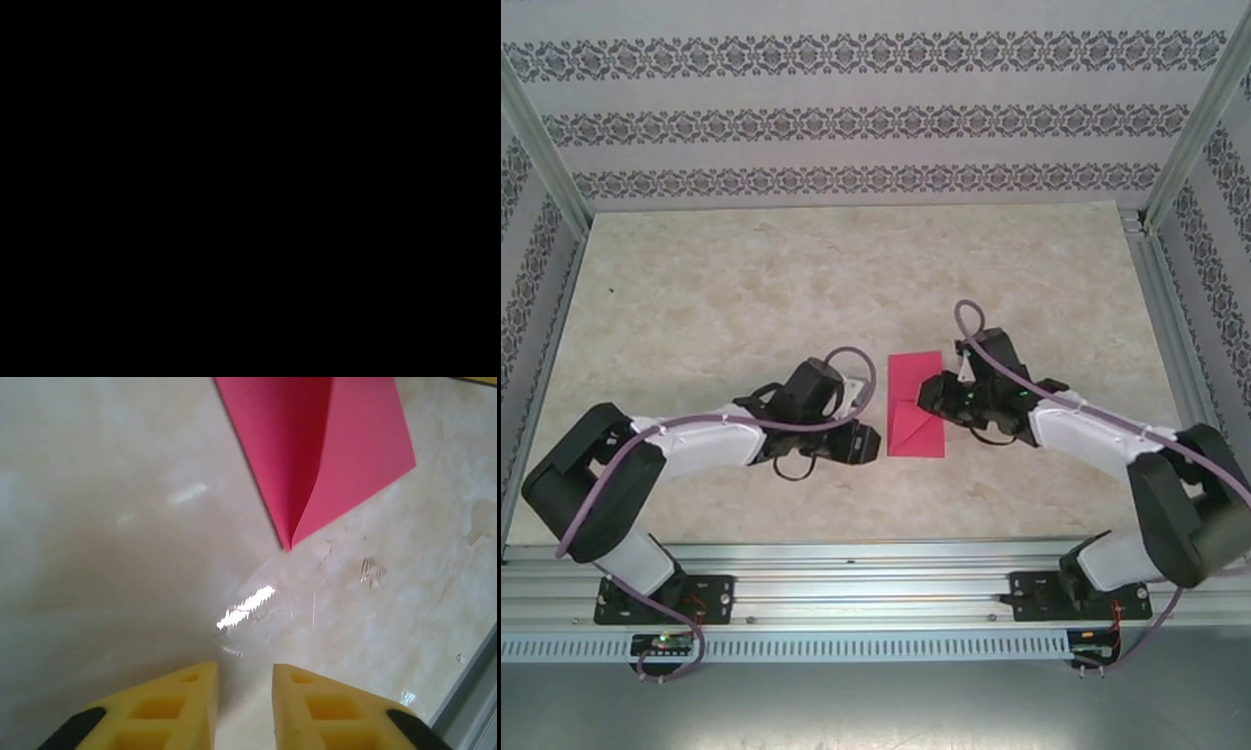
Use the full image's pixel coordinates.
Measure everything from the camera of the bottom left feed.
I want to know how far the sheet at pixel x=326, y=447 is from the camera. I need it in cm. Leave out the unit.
12.2

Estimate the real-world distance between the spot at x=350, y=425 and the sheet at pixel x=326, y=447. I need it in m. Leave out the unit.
0.018

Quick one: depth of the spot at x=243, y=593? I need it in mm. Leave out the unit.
106

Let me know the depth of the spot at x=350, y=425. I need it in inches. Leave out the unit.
5.1

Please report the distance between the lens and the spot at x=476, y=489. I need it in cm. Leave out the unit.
18.8

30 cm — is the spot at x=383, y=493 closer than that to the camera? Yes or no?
yes

